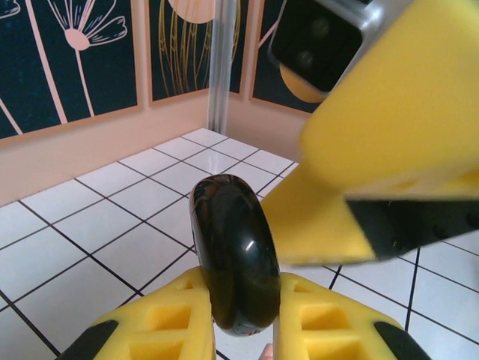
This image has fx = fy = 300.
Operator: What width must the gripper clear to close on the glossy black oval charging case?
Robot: 0.8 in
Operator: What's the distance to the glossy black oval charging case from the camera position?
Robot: 2.7 in
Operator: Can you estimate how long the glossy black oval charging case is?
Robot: 1.8 in
